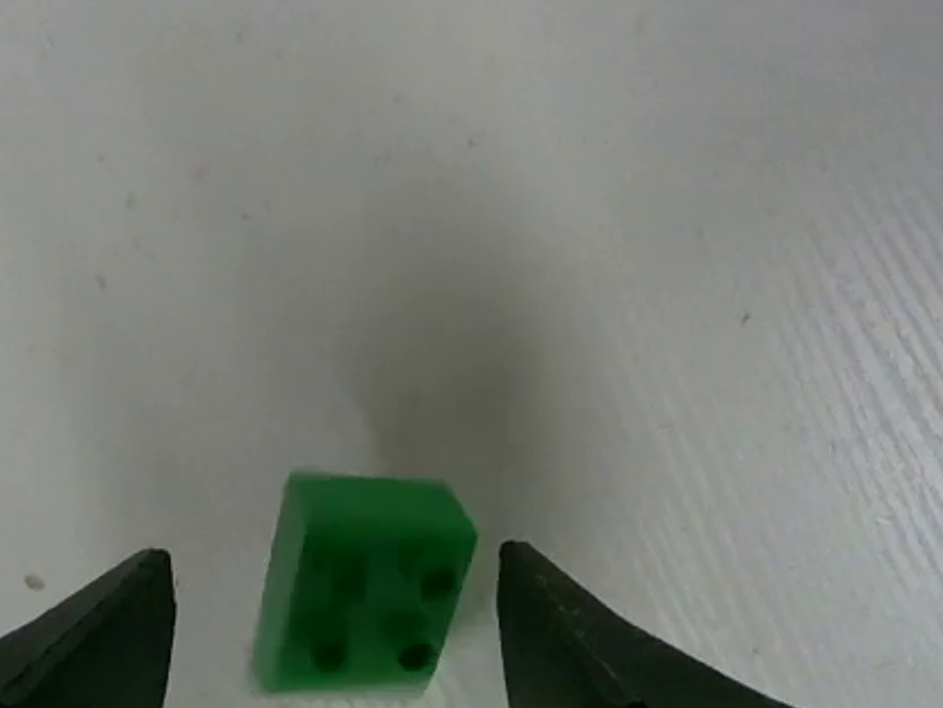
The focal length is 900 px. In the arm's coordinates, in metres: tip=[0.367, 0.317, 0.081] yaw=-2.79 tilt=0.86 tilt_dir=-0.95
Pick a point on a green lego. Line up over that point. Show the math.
Green lego: pixel (370, 552)
Spot straight below the gripper: (346, 560)
Error right in the picture ≈ 0.003 m
Error up in the picture ≈ 0.001 m
Picture right, in the arm's axes = (cos(yaw), sin(yaw)) = (cos(-2.79), sin(-2.79)) = (-0.939, -0.344)
Picture up, in the arm's axes = (-sin(yaw), cos(yaw)) = (0.344, -0.939)
Move = error right × picture right + error up × picture up = 0.003 × (-0.939, -0.344) + 0.001 × (0.344, -0.939) = (-0.002, -0.002) m
Target = tip + move = (0.367, 0.317) + (-0.002, -0.002) = (0.365, 0.315) m
Distance to move = √((-0.002)² + (-0.002)²) = 0.003 m
Lined up before the move (within 0.02 m)? 0.003 < 0.02, so yes
